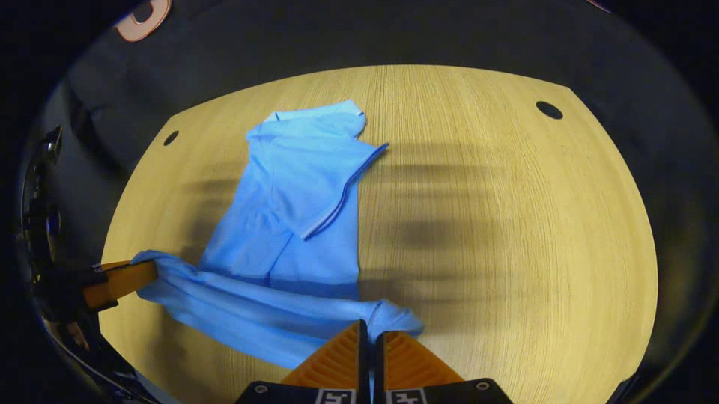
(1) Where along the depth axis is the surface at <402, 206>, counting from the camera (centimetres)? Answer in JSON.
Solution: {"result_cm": 26.0}
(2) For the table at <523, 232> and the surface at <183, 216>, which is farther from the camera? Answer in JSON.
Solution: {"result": "surface at <183, 216>"}
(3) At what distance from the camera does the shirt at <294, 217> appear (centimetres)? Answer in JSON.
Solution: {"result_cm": 25.6}
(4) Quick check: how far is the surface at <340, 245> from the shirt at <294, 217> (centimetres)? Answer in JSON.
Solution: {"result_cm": 6.3}
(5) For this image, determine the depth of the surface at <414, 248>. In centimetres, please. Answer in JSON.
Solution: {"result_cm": 23.1}
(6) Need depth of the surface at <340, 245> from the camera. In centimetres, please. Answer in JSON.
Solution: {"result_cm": 23.9}
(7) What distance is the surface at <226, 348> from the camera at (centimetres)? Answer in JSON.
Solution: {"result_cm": 18.9}
